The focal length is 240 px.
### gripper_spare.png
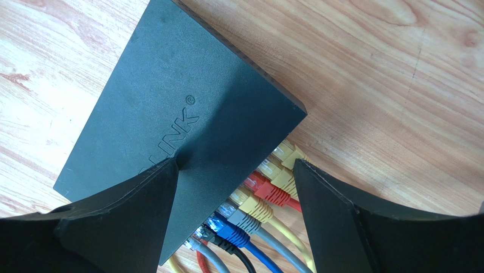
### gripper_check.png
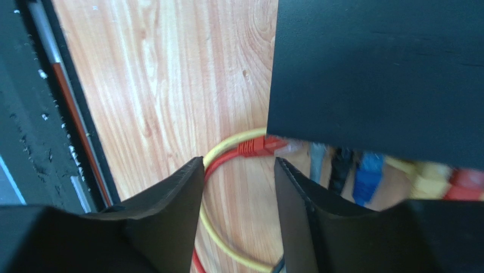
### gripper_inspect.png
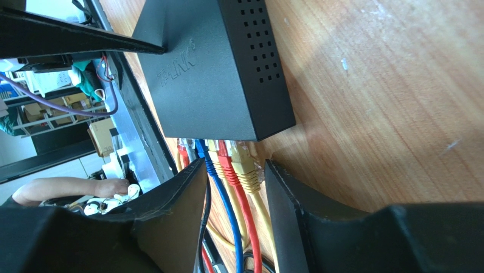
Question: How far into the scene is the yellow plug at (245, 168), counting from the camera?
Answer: Approx. 14.8 centimetres

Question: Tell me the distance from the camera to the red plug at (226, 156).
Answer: Approx. 16.1 centimetres

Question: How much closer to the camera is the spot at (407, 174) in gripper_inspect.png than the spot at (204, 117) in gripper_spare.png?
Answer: 5.5 centimetres

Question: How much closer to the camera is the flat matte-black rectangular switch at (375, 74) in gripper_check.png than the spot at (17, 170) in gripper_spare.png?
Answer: 11.5 centimetres

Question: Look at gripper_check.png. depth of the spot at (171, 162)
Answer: Approx. 20.3 centimetres

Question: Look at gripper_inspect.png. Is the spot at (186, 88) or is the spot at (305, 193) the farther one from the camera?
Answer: The spot at (186, 88)

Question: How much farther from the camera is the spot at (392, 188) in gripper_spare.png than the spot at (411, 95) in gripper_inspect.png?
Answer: 10.1 centimetres

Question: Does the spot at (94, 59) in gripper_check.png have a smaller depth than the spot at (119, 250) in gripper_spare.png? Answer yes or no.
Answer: No

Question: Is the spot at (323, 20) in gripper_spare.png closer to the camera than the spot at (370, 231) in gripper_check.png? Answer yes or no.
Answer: No

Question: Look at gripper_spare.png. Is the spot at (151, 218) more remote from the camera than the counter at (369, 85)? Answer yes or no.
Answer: No

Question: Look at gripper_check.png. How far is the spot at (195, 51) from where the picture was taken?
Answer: Approx. 15.7 centimetres

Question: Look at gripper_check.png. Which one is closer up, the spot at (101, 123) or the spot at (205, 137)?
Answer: The spot at (205, 137)

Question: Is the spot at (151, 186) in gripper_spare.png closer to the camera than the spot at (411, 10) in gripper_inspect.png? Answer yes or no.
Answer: No

